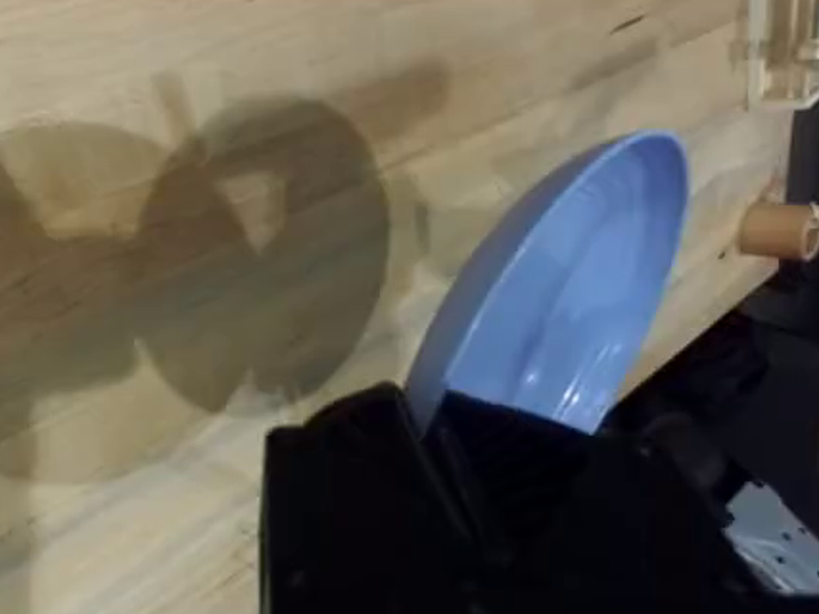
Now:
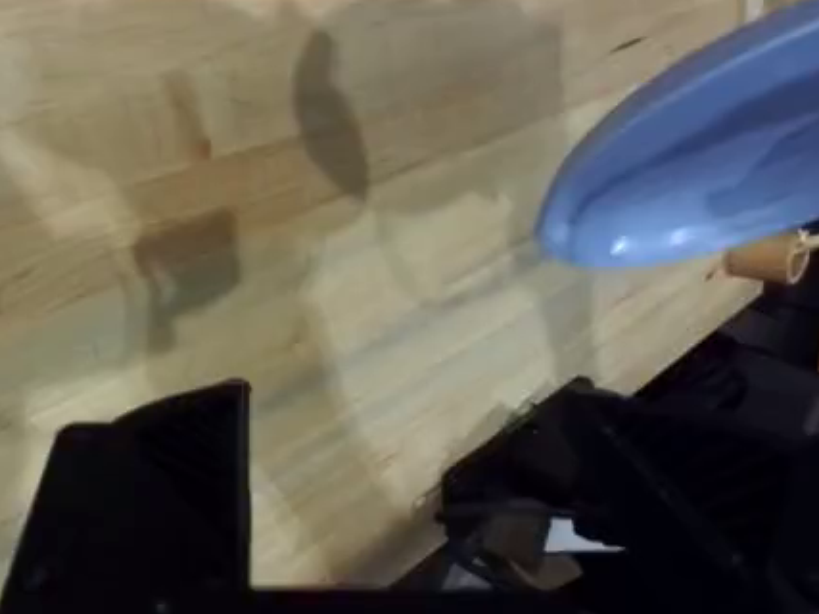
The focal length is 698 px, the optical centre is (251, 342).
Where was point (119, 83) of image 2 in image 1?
[111, 86]
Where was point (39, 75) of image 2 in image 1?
[29, 82]
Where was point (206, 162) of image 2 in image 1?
[201, 161]
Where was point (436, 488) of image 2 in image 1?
hidden
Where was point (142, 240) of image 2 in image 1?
[140, 243]
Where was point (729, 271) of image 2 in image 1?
[742, 248]
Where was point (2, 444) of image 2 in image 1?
[8, 452]
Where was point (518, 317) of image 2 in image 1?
hidden
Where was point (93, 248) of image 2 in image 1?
[91, 253]
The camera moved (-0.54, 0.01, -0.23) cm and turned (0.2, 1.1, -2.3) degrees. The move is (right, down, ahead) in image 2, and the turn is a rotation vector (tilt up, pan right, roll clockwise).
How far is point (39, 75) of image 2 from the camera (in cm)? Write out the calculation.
In image 1: (29, 82)
Lens distortion: small
With the camera's turn undone = (29, 82) rotated by (-0.2, -1.1, 2.3) degrees = (25, 74)
Disparity in x = 25 - 39 = -14 px
Pixels from centre = 25 - 251 = -226 px
Depth = (focal length · move right - pixels from centre · move ahead) / disparity = (698 · (-0.54) - (-226) · (-0.23)) / (-14) = (-376.92 - 51.98) / (-14) = -428.9 / (-14) = 30.6 cm
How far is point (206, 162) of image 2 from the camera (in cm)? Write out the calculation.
In image 1: (201, 161)
Lens distortion: small
With the camera's turn undone = (201, 161) rotated by (-0.2, -1.1, 2.3) degrees = (195, 161)
Disparity in x = 195 - 206 = -11 px
Pixels from centre = 195 - 251 = -56 px
Depth = (focal length · move right - pixels from centre · move ahead) / disparity = (698 · (-0.54) - (-56) · (-0.23)) / (-11) = (-376.92 - 12.88) / (-11) = -389.8 / (-11) = 35.4 cm
